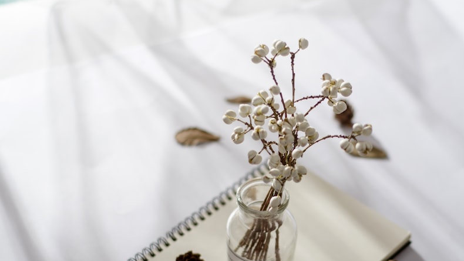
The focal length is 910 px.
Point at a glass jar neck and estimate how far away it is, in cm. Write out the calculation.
Pixel: (260, 198)
Edges: (236, 193), (287, 205)
Apparent size = √((287 - 236)² + (205 - 193)²) = 52 px
Actual size ≈ 4.1 cm
Distance = focal length × actual size / apparent size = 910 × 4.1 / 52 = 71.7 cm
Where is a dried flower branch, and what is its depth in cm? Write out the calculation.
Pixel: (286, 133)
Edges: (254, 258), (307, 42)
Apparent size = √((307 - 254)² + (258 - 42)²) = 222 px
Actual size ≈ 15.8 cm
Distance = focal length × actual size / apparent size = 910 × 15.8 / 222 = 64.8 cm
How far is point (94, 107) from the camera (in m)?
0.945
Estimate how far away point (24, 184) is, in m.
0.848
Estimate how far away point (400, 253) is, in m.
0.808
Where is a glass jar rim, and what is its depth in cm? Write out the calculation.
Pixel: (268, 187)
Edges: (236, 191), (287, 204)
Apparent size = √((287 - 236)² + (204 - 191)²) = 53 px
Actual size ≈ 4.0 cm
Distance = focal length × actual size / apparent size = 910 × 4.0 / 53 = 68.7 cm
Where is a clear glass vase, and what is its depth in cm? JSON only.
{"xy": [261, 245], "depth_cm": 71.3}
